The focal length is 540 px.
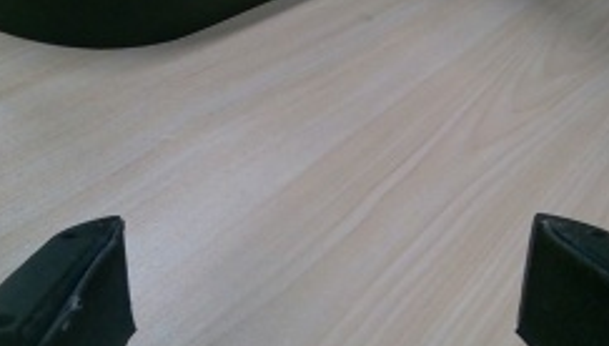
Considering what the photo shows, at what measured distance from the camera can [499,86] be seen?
266 millimetres

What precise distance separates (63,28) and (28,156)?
5.2cm

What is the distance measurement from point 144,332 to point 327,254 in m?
0.064

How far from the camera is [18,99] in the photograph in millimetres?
176

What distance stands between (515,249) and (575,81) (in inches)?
5.02

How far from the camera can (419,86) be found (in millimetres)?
246

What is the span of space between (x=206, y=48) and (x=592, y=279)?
17.3 centimetres

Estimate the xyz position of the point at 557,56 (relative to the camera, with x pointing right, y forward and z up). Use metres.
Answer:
(0.133, 0.299, 0.061)

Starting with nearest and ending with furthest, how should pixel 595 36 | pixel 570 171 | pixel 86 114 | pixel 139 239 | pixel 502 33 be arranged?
pixel 139 239 < pixel 86 114 < pixel 570 171 < pixel 502 33 < pixel 595 36

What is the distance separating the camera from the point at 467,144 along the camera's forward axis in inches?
9.18

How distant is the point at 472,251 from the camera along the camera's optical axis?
0.199 metres

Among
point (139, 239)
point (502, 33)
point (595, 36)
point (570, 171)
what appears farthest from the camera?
point (595, 36)

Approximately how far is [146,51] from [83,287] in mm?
147

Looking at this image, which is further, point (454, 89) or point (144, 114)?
point (454, 89)

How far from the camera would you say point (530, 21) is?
1.026ft

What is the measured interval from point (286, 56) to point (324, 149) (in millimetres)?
49

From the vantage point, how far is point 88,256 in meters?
0.081

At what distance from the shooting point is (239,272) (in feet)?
0.538

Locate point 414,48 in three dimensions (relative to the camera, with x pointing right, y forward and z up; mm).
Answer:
(51, 262, 57)

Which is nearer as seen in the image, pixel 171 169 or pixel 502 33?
pixel 171 169

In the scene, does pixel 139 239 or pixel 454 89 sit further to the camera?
pixel 454 89

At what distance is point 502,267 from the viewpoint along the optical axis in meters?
0.199

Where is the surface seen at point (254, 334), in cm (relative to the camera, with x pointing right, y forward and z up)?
(-1.5, 15.4, -4.7)
